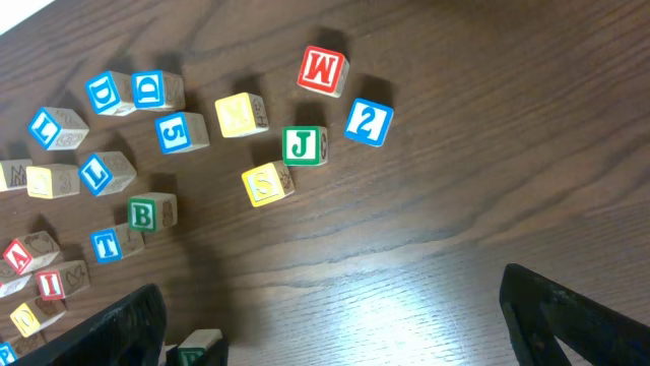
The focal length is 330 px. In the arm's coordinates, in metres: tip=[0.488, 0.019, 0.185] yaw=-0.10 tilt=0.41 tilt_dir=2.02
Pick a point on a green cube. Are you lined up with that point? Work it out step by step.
Green cube: at (306, 151)
Going straight down, the gripper lands at: (372, 206)
Error right in the image: about -0.050 m
Error up in the image: about 0.045 m
Image right, in the arm's axes = (cos(yaw), sin(yaw)) = (cos(-0.10), sin(-0.10)) = (0.995, -0.100)
Image up, in the arm's axes = (-sin(yaw), cos(yaw)) = (0.100, 0.995)
Move = error right * image right + error up * image up = -0.050 * (0.995, -0.100) + 0.045 * (0.100, 0.995) = (-0.045, 0.050) m
New position = tip + move = (0.488, 0.019) + (-0.045, 0.050) = (0.443, 0.069) m
Distance to move = sqrt((-0.045)^2 + 0.050^2) = 0.067 m
Lined up (within 0.02 m)? 0.067 >= 0.02, so no
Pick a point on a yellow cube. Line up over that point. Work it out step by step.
Yellow cube: at (267, 179)
Going straight down, the gripper lands at: (372, 206)
Error right in the image: about -0.083 m
Error up in the image: about 0.023 m
Image right, in the arm's axes = (cos(yaw), sin(yaw)) = (cos(-0.10), sin(-0.10)) = (0.995, -0.100)
Image up, in the arm's axes = (-sin(yaw), cos(yaw)) = (0.100, 0.995)
Move = error right * image right + error up * image up = -0.083 * (0.995, -0.100) + 0.023 * (0.100, 0.995) = (-0.080, 0.031) m
New position = tip + move = (0.488, 0.019) + (-0.080, 0.031) = (0.408, 0.050) m
Distance to move = sqrt((-0.080)^2 + 0.031^2) = 0.086 m
Already lined up (within 0.02 m)? 0.086 >= 0.02, so no
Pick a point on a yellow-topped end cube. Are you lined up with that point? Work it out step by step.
Yellow-topped end cube: at (23, 318)
Going straight down, the gripper lands at: (372, 206)
Error right in the image: about -0.363 m
Error up in the image: about -0.133 m
Image right, in the arm's axes = (cos(yaw), sin(yaw)) = (cos(-0.10), sin(-0.10)) = (0.995, -0.100)
Image up, in the arm's axes = (-sin(yaw), cos(yaw)) = (0.100, 0.995)
Move = error right * image right + error up * image up = -0.363 * (0.995, -0.100) + (-0.133) * (0.100, 0.995) = (-0.374, -0.096) m
New position = tip + move = (0.488, 0.019) + (-0.374, -0.096) = (0.114, -0.077) m
Distance to move = sqrt((-0.374)^2 + (-0.096)^2) = 0.386 m
Lined up (within 0.02 m)? 0.386 >= 0.02, so no
